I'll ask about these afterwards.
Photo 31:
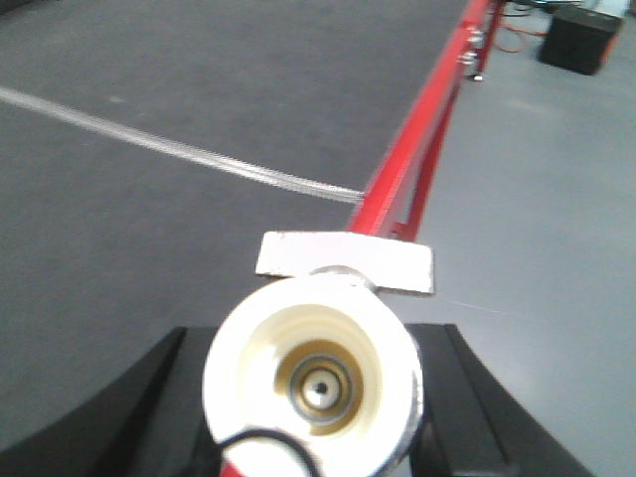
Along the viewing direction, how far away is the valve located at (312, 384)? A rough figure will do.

about 108 mm

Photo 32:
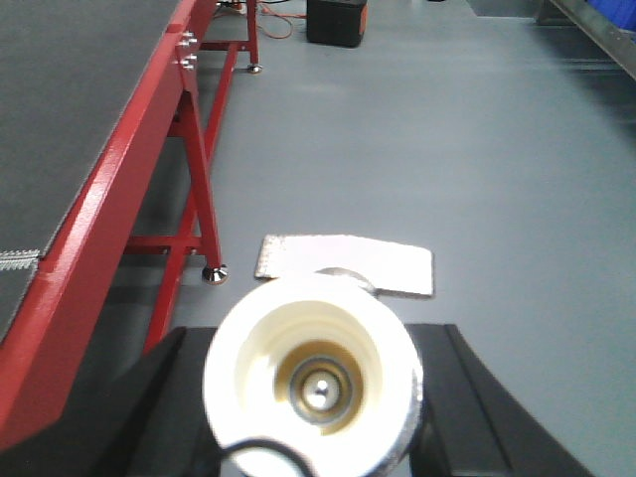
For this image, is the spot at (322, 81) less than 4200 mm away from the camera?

yes

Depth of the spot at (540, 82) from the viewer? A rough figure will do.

about 2637 mm

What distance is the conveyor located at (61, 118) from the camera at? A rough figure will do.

about 720 mm

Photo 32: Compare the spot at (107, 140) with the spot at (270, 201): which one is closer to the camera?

the spot at (107, 140)

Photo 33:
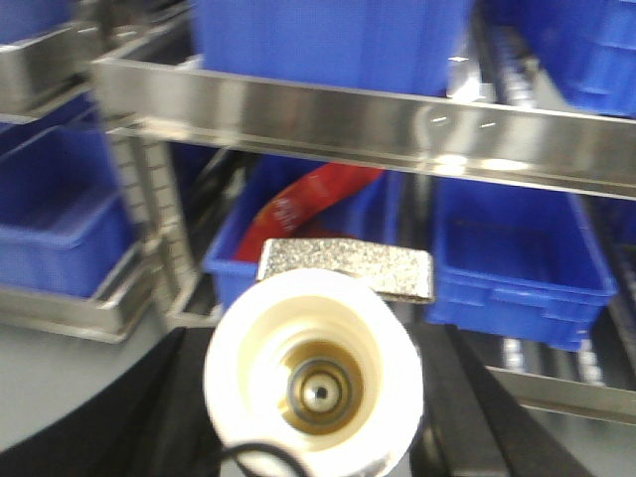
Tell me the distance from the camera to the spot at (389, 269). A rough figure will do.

about 159 mm

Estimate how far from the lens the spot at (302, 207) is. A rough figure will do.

about 1229 mm

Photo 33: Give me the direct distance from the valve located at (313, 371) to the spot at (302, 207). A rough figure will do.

about 1115 mm

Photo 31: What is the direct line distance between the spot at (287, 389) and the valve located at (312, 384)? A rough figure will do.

about 6 mm

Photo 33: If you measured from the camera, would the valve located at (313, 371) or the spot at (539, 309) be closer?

the valve located at (313, 371)

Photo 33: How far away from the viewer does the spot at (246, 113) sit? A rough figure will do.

about 653 mm

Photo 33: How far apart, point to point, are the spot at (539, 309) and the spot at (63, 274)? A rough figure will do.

about 979 mm

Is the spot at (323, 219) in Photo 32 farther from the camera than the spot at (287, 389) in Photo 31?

yes

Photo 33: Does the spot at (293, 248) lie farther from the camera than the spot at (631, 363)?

no

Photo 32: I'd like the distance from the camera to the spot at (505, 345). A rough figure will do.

about 1387 mm

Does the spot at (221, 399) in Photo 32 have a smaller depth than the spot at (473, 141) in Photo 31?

yes

